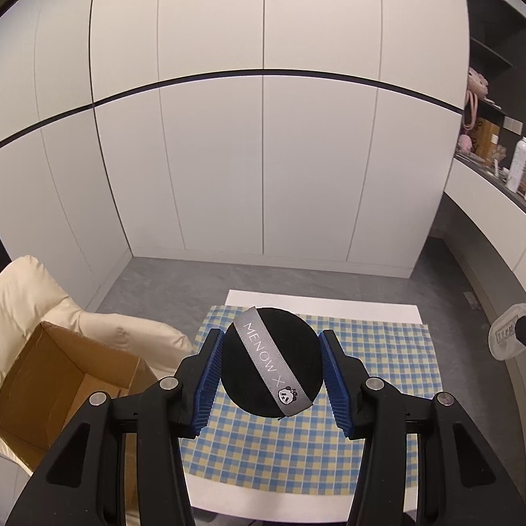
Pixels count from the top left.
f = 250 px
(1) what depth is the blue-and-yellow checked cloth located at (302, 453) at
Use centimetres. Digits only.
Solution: 37.5
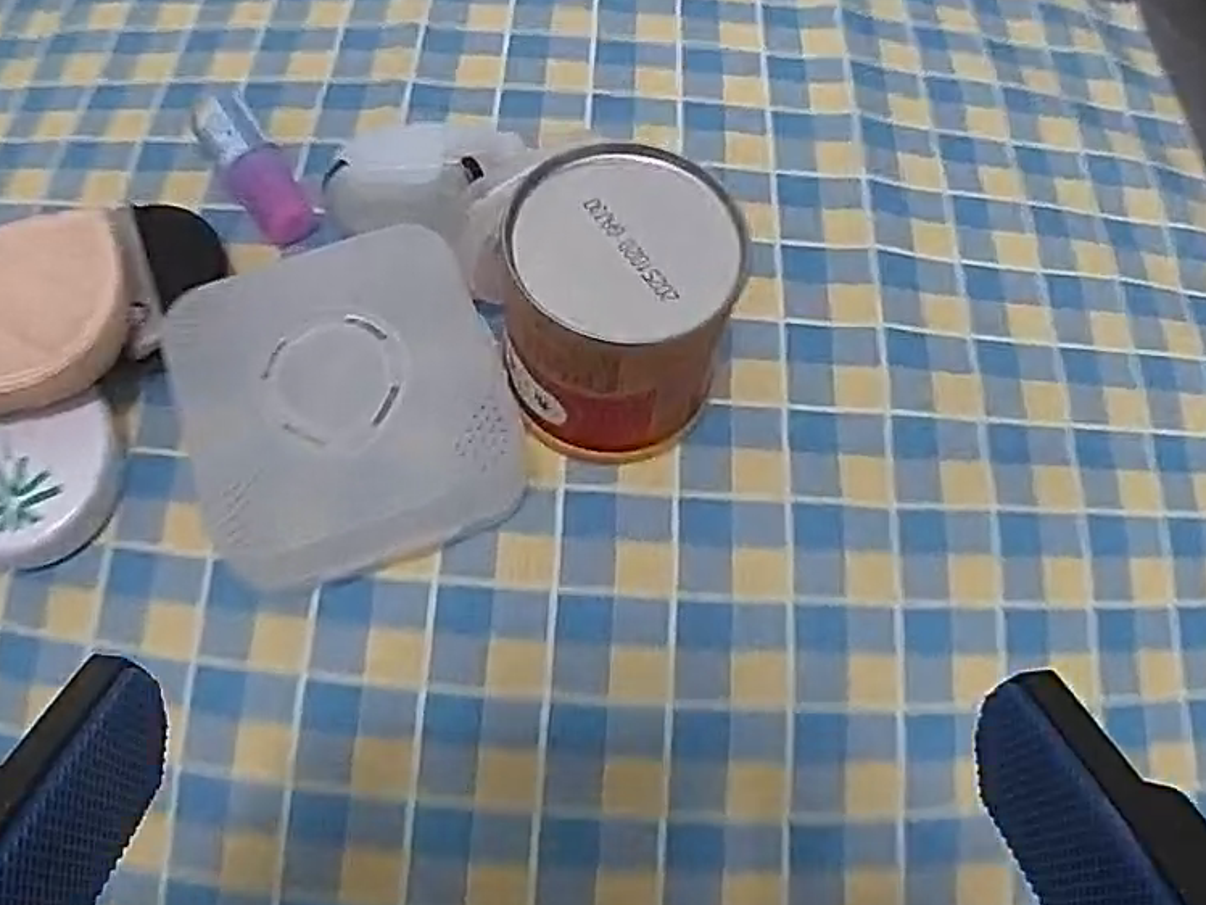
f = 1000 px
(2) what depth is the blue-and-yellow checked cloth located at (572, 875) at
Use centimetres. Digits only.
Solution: 21.2
